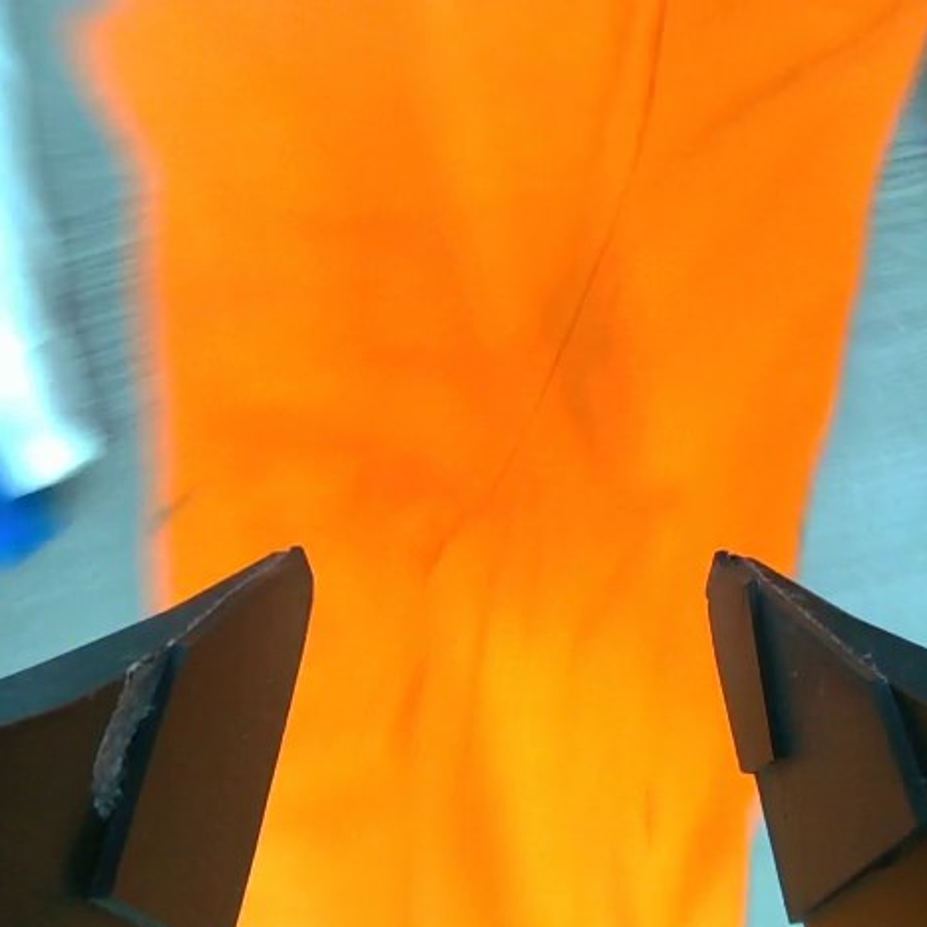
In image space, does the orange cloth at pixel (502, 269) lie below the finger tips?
no

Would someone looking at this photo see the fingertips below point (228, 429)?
yes

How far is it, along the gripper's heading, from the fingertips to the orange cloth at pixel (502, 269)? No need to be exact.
0.10 metres

